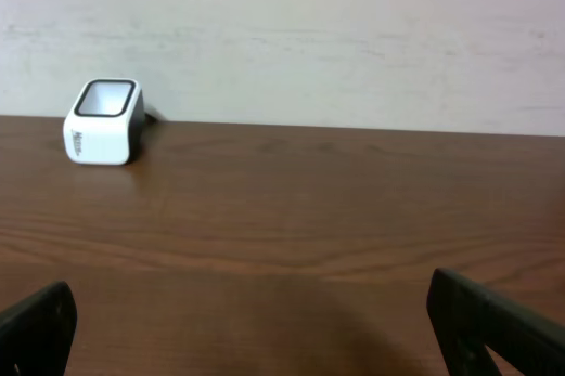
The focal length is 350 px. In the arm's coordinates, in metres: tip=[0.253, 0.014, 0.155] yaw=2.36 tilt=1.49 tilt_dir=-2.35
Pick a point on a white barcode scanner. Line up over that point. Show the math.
White barcode scanner: at (105, 120)
Spot straight below the gripper: below the picture
Offset right in the picture ~ -0.182 m
Offset up in the picture ~ 0.372 m
Picture right, in the arm's axes = (cos(yaw), sin(yaw)) = (cos(2.36), sin(2.36)) = (-0.710, 0.704)
Picture up, in the arm's axes = (-sin(yaw), cos(yaw)) = (-0.704, -0.710)
Move = offset right * picture right + offset up * picture up = -0.182 * (-0.710, 0.704) + 0.372 * (-0.704, -0.710) = (-0.133, -0.392) m
Goal = tip + move = (0.253, 0.014) + (-0.133, -0.392) = (0.120, -0.378) m
Length of the move = sqrt((-0.133)**2 + (-0.392)**2) = 0.414 m
Already lined up (within 0.02 m)? 0.414 >= 0.02, so no
